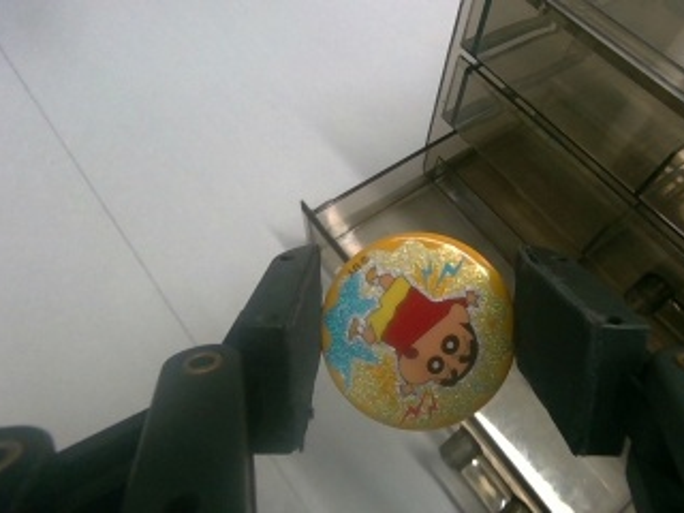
Need the camera-distance difference: the point at [95, 413] minus the red shirt near [417, 330]. I need it in centimetres. 8.3cm
Estimate the camera's range to the point at [475, 420]. I need it in centimetres. 13.6cm
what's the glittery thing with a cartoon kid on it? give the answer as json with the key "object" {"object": "button badge"}
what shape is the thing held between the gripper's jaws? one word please round
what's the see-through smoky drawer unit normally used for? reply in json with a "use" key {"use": "storing small items"}
Looking at this photo, would you say the point at [633, 385] is nearer to the camera than the point at [116, 208]? yes
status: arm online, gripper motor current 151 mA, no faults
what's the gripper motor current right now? the gripper motor current is 151 mA.
